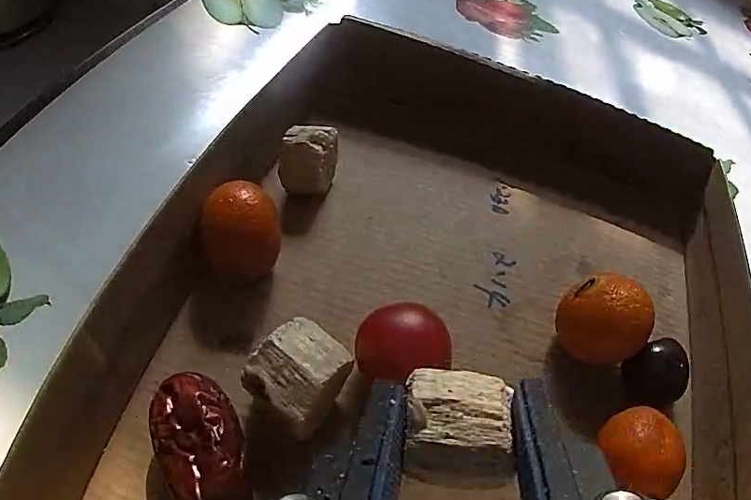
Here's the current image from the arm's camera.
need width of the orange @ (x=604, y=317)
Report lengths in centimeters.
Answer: 3.5 centimetres
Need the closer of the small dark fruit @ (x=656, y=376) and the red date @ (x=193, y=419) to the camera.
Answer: the red date
